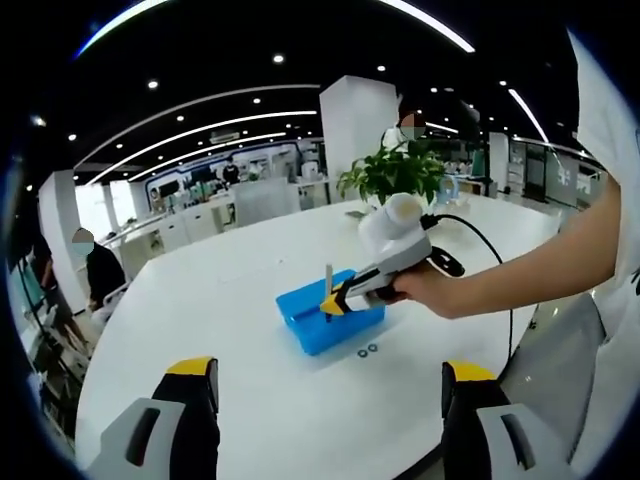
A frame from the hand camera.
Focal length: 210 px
Q: Can you tell me whether the surface at (436, 374) or the surface at (254, 347) is closer to the camera?
A: The surface at (436, 374).
Q: What's the straight distance from the surface at (476, 111) over to the surface at (500, 170)?
A: 4161 millimeters.
Q: I'm trying to figure out if the surface at (497, 351) or the surface at (244, 129) is closer to the camera. Which?
A: The surface at (497, 351).
Q: The surface at (354, 369) is how far from the surface at (497, 351)?
A: 241 millimeters.
Q: How far would I have to move to get from the surface at (254, 347) to the surface at (436, 374) in a straight line?
A: 300 millimeters.
Q: In this picture, how far from the camera is the surface at (354, 369)?
A: 278 millimeters.
